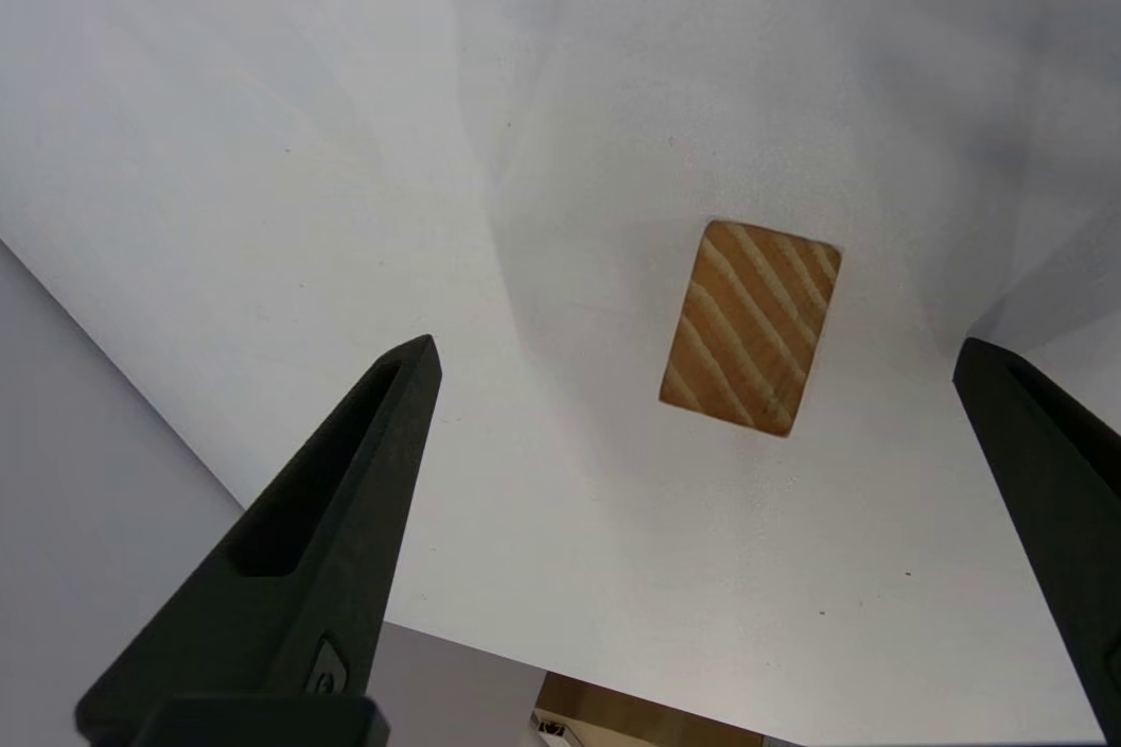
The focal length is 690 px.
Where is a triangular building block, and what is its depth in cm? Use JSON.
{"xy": [751, 326], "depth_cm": 12.4}
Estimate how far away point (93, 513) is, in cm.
23.9
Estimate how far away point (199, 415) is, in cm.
25.3
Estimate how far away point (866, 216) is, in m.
0.117
